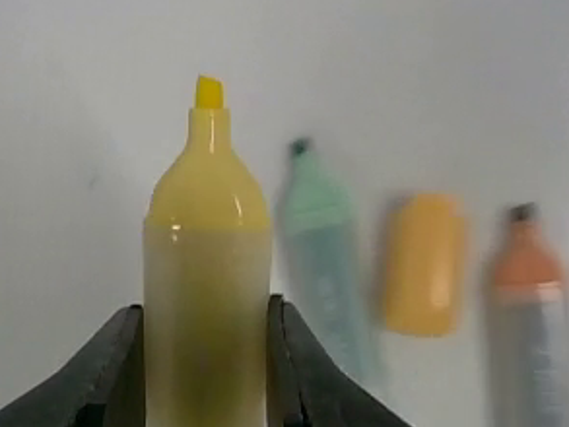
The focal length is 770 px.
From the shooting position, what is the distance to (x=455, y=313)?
0.259 m

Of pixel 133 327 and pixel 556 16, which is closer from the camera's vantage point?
pixel 133 327

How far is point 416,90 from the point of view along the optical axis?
27.1 centimetres

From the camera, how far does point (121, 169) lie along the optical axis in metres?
0.281

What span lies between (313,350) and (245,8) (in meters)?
0.191

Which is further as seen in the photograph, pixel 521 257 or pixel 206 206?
pixel 521 257

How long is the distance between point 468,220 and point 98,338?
0.557ft

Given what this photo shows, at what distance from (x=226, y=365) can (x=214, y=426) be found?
1.2 centimetres

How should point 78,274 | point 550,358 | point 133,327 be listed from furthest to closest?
point 78,274 → point 550,358 → point 133,327

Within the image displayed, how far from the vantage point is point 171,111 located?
0.922ft

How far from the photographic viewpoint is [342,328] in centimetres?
26.2

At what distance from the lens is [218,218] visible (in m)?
0.144

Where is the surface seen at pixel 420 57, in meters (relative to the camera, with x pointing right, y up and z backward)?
(0.047, 0.055, -0.272)

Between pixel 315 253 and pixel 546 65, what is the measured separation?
10.2cm

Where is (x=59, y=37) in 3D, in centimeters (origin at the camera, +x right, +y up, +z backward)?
(-8.6, 6.7, -29.0)

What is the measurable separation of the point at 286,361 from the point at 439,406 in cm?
16.1

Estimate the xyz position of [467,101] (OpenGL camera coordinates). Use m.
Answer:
(0.062, 0.038, -0.269)

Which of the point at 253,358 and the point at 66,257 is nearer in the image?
the point at 253,358

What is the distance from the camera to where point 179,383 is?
0.465 feet

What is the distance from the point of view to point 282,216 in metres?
0.269

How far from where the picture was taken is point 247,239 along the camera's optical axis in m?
0.146

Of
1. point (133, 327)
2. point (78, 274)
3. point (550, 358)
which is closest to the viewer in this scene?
point (133, 327)

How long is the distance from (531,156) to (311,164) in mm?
74
